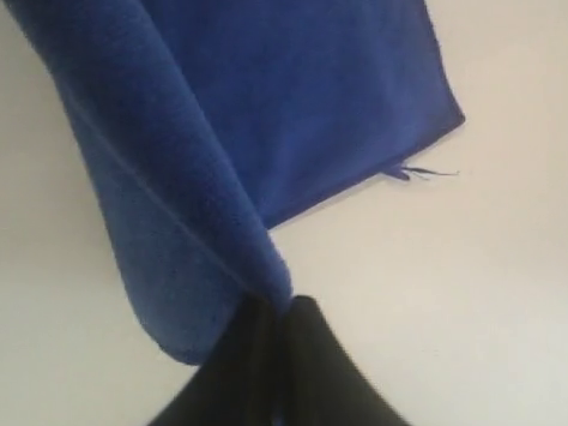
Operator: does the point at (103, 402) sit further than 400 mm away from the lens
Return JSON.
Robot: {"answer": false}
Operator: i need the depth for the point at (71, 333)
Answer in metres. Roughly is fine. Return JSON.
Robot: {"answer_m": 0.25}
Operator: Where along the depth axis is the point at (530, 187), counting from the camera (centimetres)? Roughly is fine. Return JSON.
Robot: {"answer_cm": 40}
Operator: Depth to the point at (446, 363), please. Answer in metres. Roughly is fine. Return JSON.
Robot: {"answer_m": 0.36}
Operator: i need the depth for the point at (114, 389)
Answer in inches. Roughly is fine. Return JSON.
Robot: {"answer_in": 10}
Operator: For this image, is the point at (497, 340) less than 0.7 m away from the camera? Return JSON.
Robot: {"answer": true}
